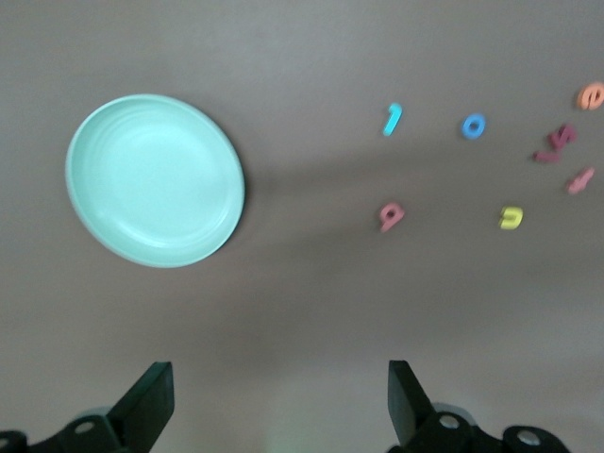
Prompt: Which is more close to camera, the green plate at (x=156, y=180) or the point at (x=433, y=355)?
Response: The green plate at (x=156, y=180)

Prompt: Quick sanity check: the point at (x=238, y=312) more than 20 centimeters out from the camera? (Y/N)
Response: Y

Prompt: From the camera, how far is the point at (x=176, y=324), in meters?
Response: Roughly 0.503 meters

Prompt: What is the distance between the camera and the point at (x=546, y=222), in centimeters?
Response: Roughly 46.2 centimeters

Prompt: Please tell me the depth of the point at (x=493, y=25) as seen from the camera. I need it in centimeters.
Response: Roughly 38.6 centimeters

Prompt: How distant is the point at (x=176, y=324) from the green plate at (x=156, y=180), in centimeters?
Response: Roughly 20.2 centimeters

